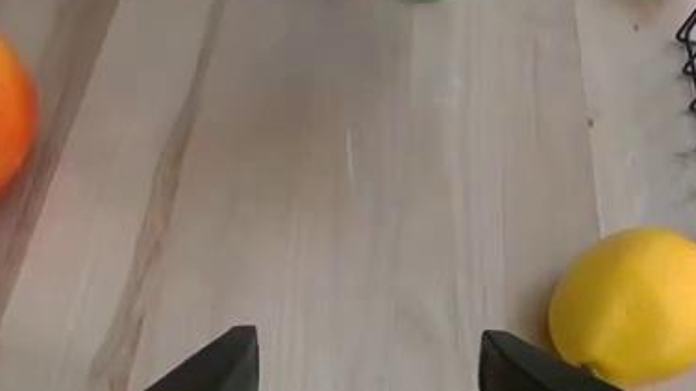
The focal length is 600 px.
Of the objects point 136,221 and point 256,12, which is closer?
point 136,221

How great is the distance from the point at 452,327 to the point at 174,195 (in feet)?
0.401

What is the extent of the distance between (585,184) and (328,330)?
0.483ft

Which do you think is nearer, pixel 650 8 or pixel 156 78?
pixel 156 78

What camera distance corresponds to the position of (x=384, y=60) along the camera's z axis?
300 mm

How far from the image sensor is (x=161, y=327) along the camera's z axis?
0.209 metres

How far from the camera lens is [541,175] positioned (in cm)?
28.6

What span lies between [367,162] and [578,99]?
4.91 inches

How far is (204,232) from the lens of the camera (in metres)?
0.232

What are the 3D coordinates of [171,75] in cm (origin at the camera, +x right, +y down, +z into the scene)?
(-7.8, -5.2, 26.6)

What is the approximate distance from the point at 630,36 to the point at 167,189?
0.888 feet

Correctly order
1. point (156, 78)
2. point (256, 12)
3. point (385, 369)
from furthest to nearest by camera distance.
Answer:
point (256, 12), point (156, 78), point (385, 369)

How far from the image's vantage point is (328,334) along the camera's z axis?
0.223 m

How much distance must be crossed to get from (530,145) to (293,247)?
13.0 cm

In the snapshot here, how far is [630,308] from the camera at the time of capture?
20.7cm

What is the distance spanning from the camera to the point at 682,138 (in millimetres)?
321

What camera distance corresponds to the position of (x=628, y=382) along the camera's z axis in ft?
0.684

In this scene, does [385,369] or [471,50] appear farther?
[471,50]

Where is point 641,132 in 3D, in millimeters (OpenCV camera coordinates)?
(148, -31, 315)

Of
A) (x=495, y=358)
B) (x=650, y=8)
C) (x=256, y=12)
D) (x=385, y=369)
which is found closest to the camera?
(x=495, y=358)

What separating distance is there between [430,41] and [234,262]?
158mm

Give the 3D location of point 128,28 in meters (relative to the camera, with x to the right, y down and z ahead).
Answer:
(-0.100, -0.075, 0.274)

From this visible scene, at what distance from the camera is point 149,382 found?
0.199 m
